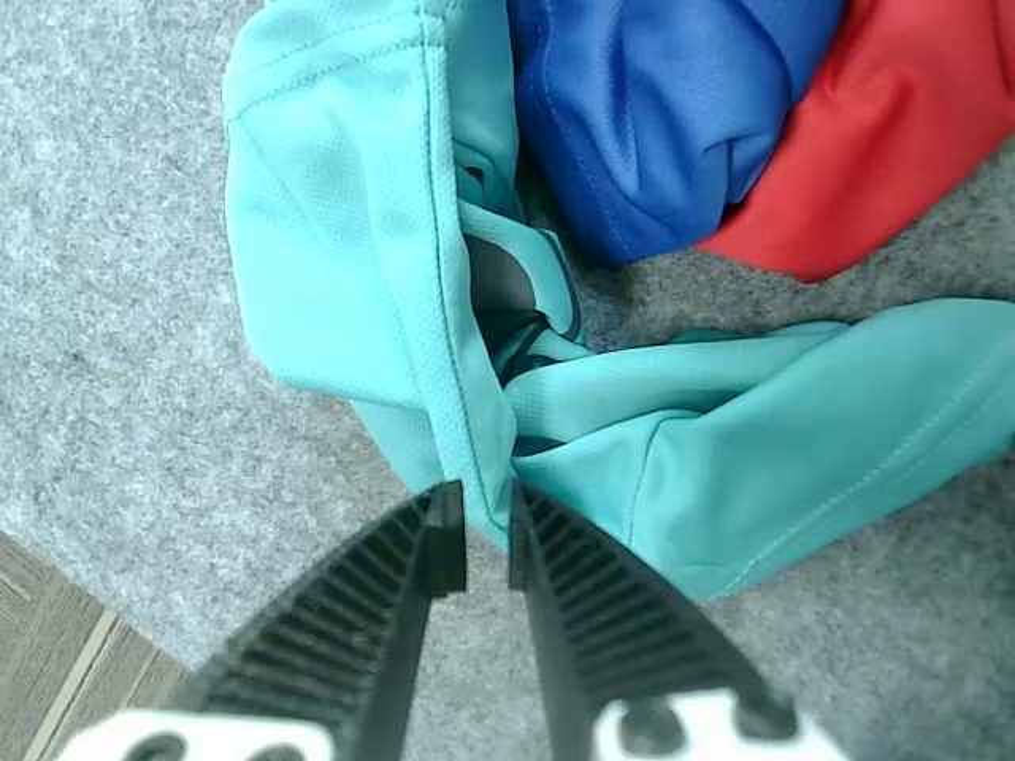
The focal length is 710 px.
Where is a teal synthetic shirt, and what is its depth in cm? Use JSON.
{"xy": [400, 292], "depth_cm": 16.1}
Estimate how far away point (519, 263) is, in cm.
17.8
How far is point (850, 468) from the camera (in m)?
0.182
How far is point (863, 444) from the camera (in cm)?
17.9
